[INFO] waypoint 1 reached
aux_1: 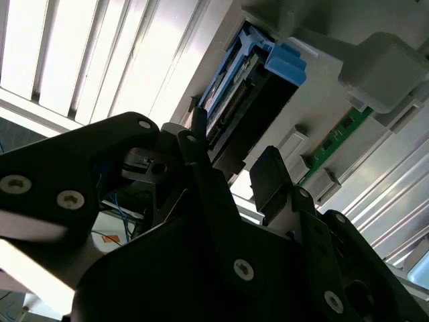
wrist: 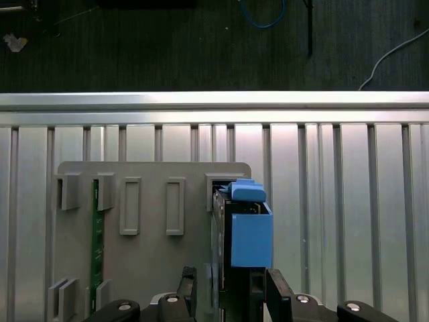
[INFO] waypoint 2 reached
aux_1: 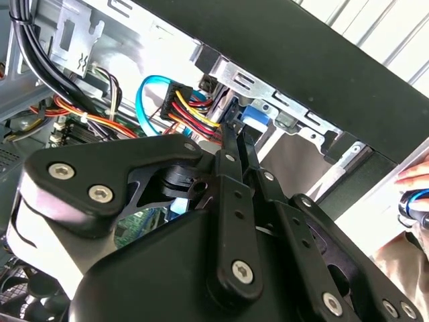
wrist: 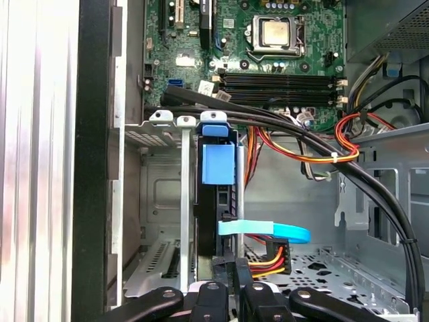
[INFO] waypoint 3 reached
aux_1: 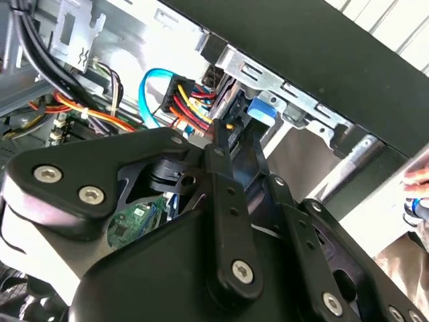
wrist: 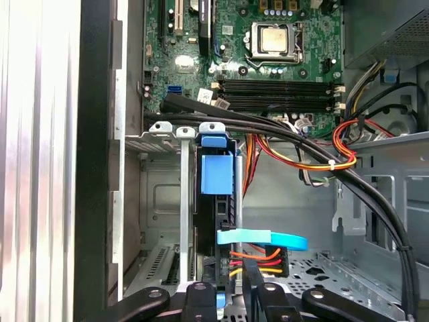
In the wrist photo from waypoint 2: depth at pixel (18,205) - 31.8cm
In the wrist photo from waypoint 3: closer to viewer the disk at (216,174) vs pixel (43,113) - the disk at (216,174)
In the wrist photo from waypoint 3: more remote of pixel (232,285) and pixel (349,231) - pixel (349,231)
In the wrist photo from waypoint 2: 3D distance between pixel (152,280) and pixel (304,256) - 20.2cm
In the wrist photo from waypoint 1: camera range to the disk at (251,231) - 13.1cm
